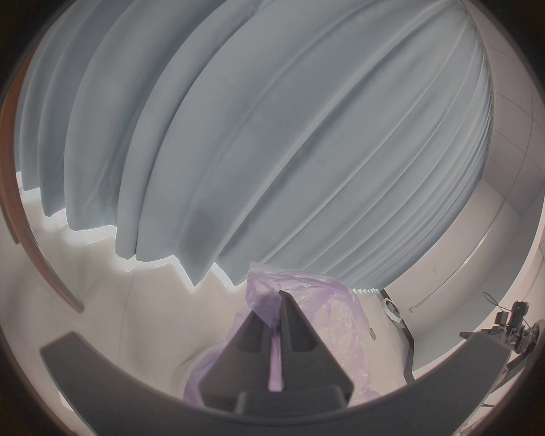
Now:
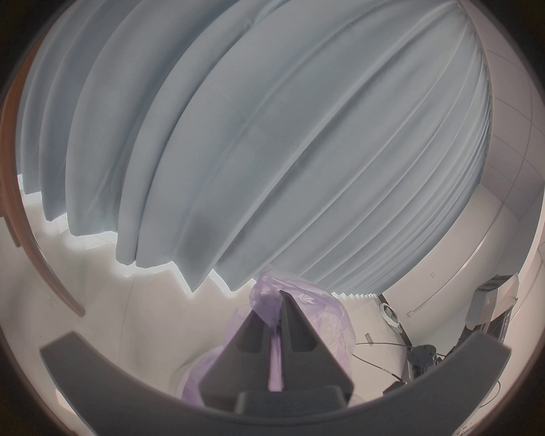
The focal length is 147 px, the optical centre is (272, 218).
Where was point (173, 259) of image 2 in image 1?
[174, 252]
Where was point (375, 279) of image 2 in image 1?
[378, 274]
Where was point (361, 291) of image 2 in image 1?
[363, 285]
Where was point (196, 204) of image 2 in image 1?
[198, 195]
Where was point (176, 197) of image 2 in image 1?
[177, 186]
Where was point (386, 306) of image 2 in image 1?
[388, 301]
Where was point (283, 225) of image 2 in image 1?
[287, 216]
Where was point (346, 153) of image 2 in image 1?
[351, 142]
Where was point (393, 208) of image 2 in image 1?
[397, 201]
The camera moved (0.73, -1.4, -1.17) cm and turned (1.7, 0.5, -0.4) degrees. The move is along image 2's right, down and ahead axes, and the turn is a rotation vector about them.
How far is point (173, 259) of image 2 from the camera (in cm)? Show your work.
Match in image 1: (174, 252)
Lens distortion: too large to triangulate
Depth by eye: about 45.2 cm
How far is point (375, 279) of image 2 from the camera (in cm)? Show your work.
Match in image 1: (378, 274)
Lens distortion: too large to triangulate
Depth by eye: about 119.7 cm
